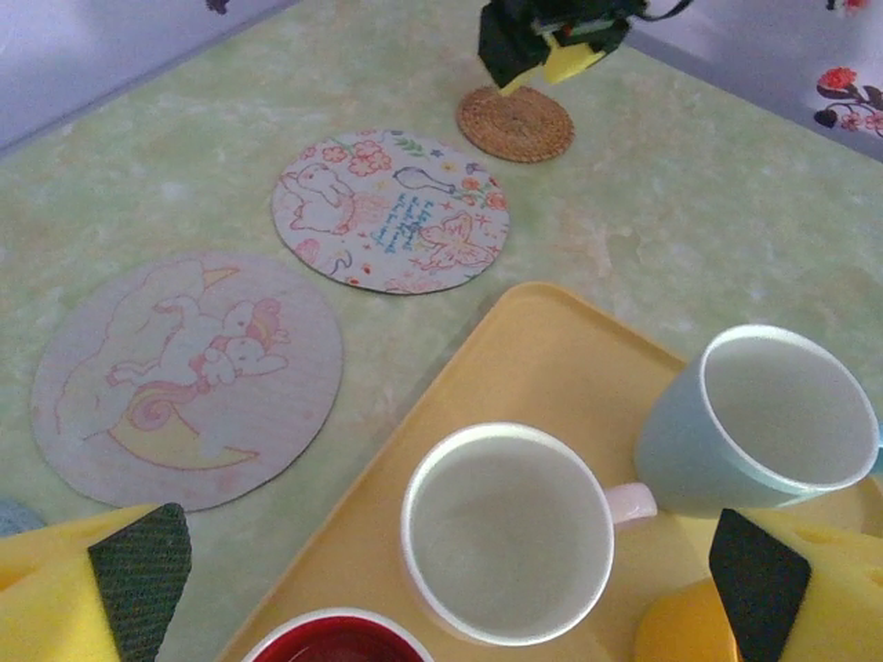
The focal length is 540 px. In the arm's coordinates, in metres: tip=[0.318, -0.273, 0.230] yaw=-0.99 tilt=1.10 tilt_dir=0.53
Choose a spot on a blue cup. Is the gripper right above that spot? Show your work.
Blue cup: pixel (773, 421)
Spot straight below the gripper: (415, 593)
Offset right in the picture: about 0.189 m
Offset up in the picture: about 0.095 m
Picture right, in the arm's axes = (cos(yaw), sin(yaw)) = (cos(-0.99), sin(-0.99)) = (0.549, -0.836)
Picture up, in the arm's axes = (-sin(yaw), cos(yaw)) = (0.836, 0.549)
Move = offset right * picture right + offset up * picture up = 0.189 * (0.549, -0.836) + 0.095 * (0.836, 0.549) = (0.183, -0.106) m
Target = tip + move = (0.318, -0.273) + (0.183, -0.106) = (0.501, -0.379) m
Distance to move = sqrt(0.183^2 + (-0.106)^2) = 0.211 m
Lined up (within 0.02 m)? 0.211 >= 0.02, so no
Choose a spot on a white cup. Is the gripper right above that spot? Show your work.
White cup: pixel (508, 531)
Spot straight below the gripper: (415, 593)
Offset right in the picture: about 0.052 m
Offset up in the picture: about 0.045 m
Picture right, in the arm's axes = (cos(yaw), sin(yaw)) = (cos(-0.99), sin(-0.99)) = (0.549, -0.836)
Picture up, in the arm's axes = (-sin(yaw), cos(yaw)) = (0.836, 0.549)
Move = offset right * picture right + offset up * picture up = 0.052 * (0.549, -0.836) + 0.045 * (0.836, 0.549) = (0.066, -0.019) m
Target = tip + move = (0.318, -0.273) + (0.066, -0.019) = (0.384, -0.292) m
Distance to move = sqrt(0.066^2 + (-0.019)^2) = 0.069 m
Lined up (within 0.02 m)? 0.069 >= 0.02, so no
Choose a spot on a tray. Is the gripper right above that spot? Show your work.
Tray: pixel (552, 345)
Spot straight below the gripper: (415, 593)
Offset right in the picture: about 0.090 m
Offset up in the picture: about 0.170 m
Picture right, in the arm's axes = (cos(yaw), sin(yaw)) = (cos(-0.99), sin(-0.99)) = (0.549, -0.836)
Picture up, in the arm's axes = (-sin(yaw), cos(yaw)) = (0.836, 0.549)
Move = offset right * picture right + offset up * picture up = 0.090 * (0.549, -0.836) + 0.170 * (0.836, 0.549) = (0.192, 0.018) m
Target = tip + move = (0.318, -0.273) + (0.192, 0.018) = (0.510, -0.255) m
Distance to move = sqrt(0.192^2 + 0.018^2) = 0.193 m
Lined up (within 0.02 m)? 0.193 >= 0.02, so no
